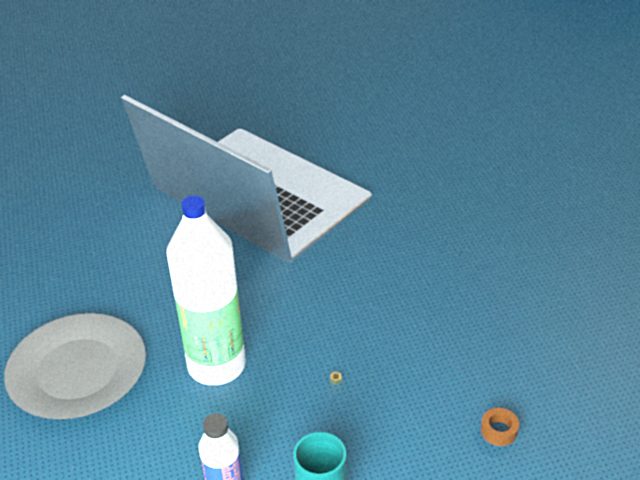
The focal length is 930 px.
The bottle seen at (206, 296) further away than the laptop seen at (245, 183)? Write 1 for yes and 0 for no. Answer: 0
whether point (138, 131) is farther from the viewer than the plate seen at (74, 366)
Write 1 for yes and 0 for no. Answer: 1
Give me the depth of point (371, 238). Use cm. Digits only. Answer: 162
